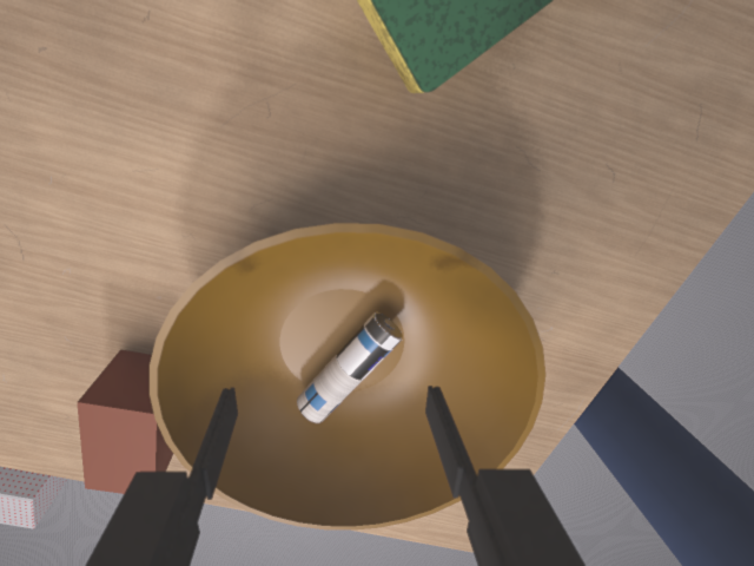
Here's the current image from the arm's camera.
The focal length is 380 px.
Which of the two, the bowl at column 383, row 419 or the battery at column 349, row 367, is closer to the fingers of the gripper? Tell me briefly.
That would be the battery.
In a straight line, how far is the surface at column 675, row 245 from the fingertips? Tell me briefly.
I'd put it at 0.179 m.
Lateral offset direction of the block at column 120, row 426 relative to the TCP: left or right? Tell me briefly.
That's left.
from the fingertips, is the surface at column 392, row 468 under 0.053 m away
No
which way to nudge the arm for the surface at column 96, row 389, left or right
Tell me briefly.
Should be left.
